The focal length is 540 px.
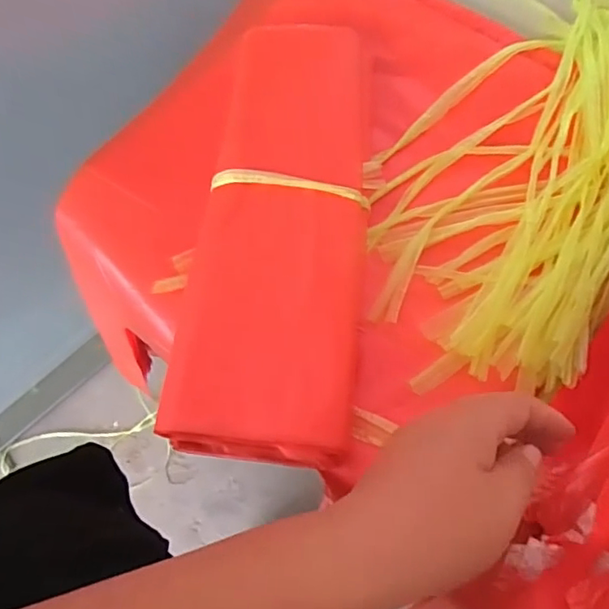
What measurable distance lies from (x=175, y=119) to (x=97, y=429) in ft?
1.64

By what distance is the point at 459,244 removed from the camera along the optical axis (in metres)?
0.43

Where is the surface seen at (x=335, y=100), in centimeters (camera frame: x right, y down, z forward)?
(2.5, -16.5, 44.0)

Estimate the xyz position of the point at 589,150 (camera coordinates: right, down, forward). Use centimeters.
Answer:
(23.3, -12.6, 44.6)

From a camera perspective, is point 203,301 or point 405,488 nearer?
point 405,488

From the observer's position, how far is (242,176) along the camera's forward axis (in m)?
0.40

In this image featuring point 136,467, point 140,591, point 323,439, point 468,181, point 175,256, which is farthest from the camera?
point 136,467

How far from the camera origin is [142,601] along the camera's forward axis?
0.725ft

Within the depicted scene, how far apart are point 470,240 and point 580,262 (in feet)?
0.27

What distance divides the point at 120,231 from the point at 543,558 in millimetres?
358

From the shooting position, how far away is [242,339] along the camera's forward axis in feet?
1.14

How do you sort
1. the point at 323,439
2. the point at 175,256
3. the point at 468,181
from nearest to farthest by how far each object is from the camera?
1. the point at 323,439
2. the point at 175,256
3. the point at 468,181

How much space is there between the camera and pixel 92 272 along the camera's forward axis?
442 millimetres

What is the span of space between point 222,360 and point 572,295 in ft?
0.82

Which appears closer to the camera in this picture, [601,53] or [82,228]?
[82,228]

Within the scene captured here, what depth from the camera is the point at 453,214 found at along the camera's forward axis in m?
0.44

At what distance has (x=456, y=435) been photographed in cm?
25.2

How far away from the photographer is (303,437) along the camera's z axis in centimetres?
33.2

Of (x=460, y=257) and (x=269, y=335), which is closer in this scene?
(x=269, y=335)

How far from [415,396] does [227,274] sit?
156 mm

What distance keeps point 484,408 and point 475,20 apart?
438 millimetres

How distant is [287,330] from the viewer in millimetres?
351

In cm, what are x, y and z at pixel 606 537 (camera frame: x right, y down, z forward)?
(15.5, 12.0, 28.0)
